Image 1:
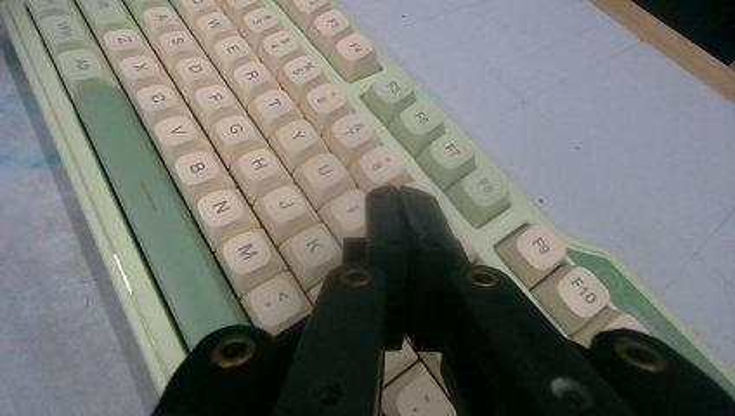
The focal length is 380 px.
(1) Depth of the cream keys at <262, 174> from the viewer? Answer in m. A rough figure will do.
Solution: approx. 0.13 meters
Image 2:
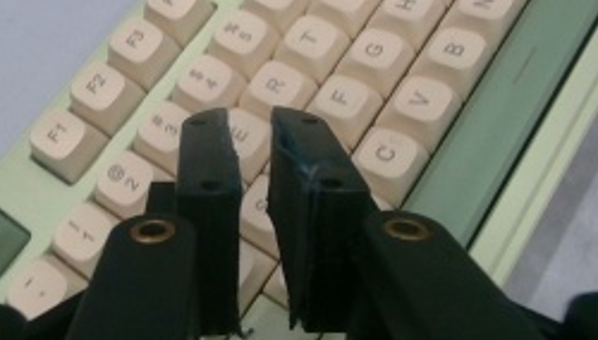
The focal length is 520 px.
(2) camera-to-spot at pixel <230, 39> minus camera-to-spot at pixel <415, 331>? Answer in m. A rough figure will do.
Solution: approx. 0.09 meters
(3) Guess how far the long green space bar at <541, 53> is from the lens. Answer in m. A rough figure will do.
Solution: approx. 0.15 meters
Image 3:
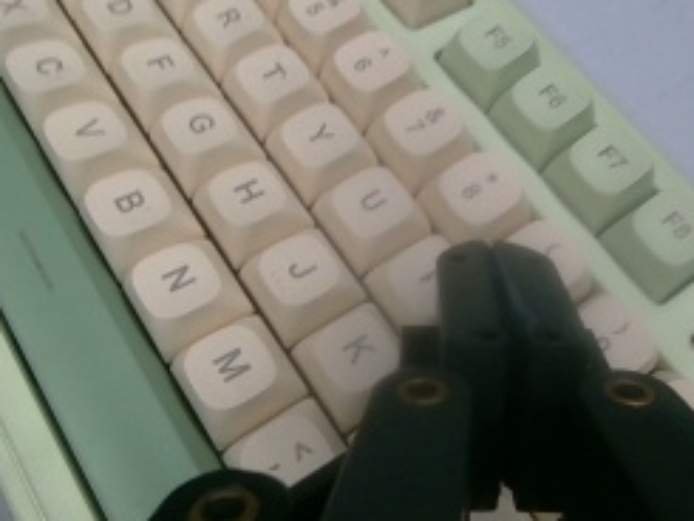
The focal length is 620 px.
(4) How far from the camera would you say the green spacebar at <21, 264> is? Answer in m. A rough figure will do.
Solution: approx. 0.12 meters
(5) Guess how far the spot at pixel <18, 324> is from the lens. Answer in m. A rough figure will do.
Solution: approx. 0.11 meters
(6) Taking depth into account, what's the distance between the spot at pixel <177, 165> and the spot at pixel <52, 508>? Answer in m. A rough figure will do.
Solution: approx. 0.06 meters
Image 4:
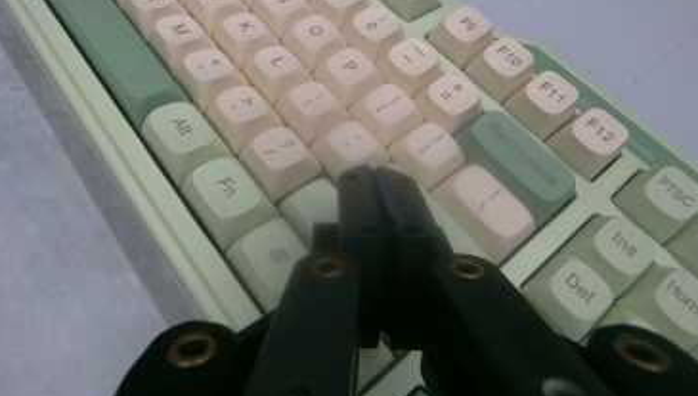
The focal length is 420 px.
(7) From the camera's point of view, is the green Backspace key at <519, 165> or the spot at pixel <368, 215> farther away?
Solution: the green Backspace key at <519, 165>
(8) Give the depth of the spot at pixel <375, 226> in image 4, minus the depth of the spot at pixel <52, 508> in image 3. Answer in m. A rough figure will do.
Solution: -0.02 meters
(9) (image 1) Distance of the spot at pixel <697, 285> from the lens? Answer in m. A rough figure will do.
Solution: approx. 0.18 meters
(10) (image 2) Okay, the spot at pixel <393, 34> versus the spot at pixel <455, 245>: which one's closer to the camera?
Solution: the spot at pixel <455, 245>
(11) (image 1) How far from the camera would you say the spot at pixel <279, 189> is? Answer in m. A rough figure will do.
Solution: approx. 0.13 meters
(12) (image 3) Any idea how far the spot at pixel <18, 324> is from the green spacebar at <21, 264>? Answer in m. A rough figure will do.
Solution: approx. 0.01 meters
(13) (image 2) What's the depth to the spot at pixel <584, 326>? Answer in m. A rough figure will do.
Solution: approx. 0.07 meters
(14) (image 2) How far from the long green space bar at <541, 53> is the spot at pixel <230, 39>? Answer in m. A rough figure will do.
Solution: approx. 0.09 meters
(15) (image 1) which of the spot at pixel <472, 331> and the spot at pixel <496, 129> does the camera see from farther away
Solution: the spot at pixel <496, 129>
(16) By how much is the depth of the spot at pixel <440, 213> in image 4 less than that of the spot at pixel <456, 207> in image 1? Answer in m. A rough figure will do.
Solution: 0.03 meters
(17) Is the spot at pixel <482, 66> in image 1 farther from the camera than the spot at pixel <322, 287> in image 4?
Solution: yes
